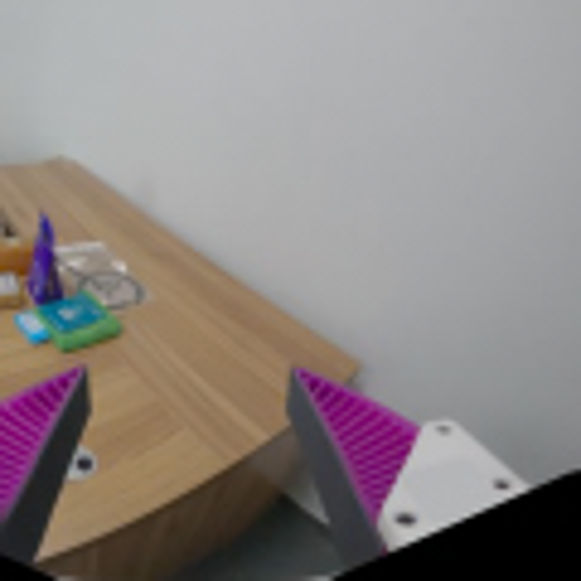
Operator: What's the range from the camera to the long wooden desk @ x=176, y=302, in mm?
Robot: The camera is 1007 mm from the long wooden desk @ x=176, y=302.
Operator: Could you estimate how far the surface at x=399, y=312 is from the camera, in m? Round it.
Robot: Close to 1.00 m.
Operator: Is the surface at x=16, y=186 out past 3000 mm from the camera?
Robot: No
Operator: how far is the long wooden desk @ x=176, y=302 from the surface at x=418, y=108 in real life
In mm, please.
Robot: I'd say 719 mm.
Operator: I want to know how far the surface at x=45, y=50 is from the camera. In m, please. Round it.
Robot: Somewhere near 1.55 m.
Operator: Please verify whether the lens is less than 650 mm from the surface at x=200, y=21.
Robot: No
